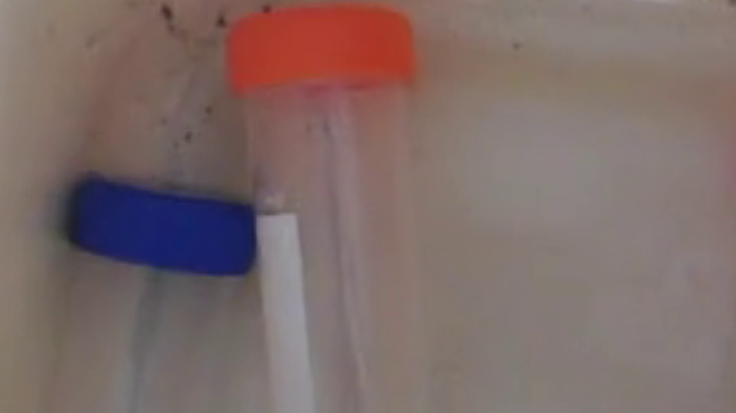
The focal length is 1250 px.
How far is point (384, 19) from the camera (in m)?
0.234
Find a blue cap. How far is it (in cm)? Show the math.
Location: (201, 234)
Endpoints: (64, 212), (254, 244)
Size in the image = √((254 − 64)² + (244 − 212)²) = 193 px
Physical size ≈ 3.7 cm
Distance = focal length × physical size ÷ size in the image = 1250 × 3.7 ÷ 193 = 24.0 cm
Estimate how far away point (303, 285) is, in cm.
24.5
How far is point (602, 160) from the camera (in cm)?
23.5
